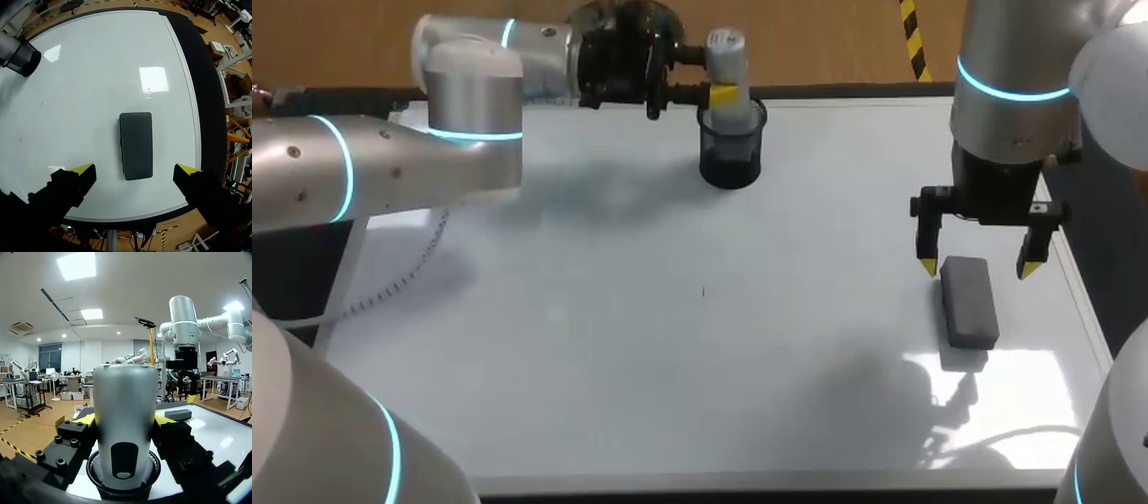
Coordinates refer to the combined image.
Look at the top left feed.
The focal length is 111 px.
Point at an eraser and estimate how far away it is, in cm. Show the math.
Position in the image: (136, 137)
Endpoints: (120, 146), (152, 145)
Apparent size = sqrt((152 - 120)^2 + (146 - 145)^2) = 32 px
True size: about 4.6 cm
Distance from the camera = focal length * true size / apparent size = 111 * 4.6 / 32 = 16.0 cm
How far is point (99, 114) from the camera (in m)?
0.20
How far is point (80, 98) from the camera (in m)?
0.19
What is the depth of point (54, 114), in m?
0.19
